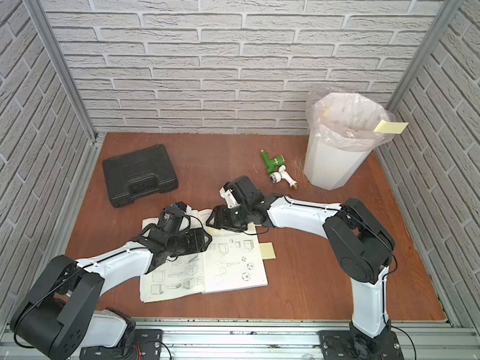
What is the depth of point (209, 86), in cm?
108.6
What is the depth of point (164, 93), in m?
1.109
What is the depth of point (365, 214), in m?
0.549
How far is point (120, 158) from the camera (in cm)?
107.0
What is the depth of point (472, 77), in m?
0.787
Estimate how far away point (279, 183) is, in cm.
108.1
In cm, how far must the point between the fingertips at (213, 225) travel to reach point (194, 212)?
8.4
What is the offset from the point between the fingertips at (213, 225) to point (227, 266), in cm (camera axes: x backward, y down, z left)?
6.3, 10.9, -4.2
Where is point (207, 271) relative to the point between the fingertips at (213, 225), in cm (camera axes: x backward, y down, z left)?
7.2, 11.9, 1.8
